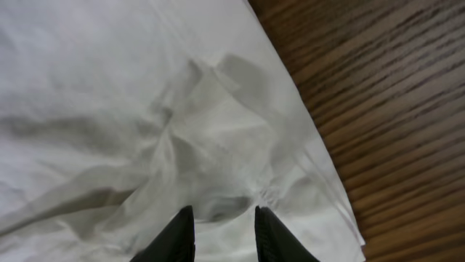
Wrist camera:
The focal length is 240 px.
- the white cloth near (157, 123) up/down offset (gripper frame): 3 centimeters up
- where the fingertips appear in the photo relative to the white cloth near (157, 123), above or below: below
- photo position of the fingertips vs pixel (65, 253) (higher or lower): higher
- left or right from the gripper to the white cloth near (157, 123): left
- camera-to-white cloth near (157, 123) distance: 10 centimeters
